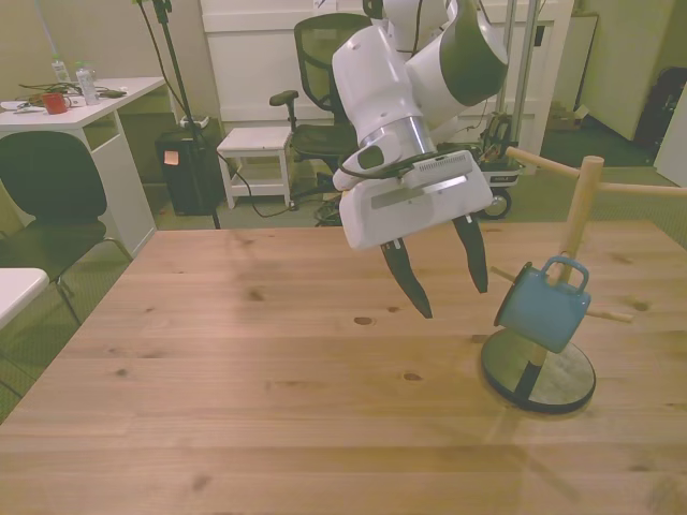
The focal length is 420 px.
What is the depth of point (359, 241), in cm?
47.5
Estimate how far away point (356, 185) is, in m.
0.470
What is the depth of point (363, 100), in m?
0.493
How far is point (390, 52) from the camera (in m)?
0.498
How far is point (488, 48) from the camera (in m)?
0.482
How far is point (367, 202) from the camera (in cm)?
47.8
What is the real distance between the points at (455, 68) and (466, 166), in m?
0.117
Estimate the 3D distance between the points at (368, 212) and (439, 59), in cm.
20.8
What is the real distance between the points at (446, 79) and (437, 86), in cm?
1.3
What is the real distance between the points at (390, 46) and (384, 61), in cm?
2.9
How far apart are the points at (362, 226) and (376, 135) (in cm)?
11.1
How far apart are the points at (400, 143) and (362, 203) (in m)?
0.083
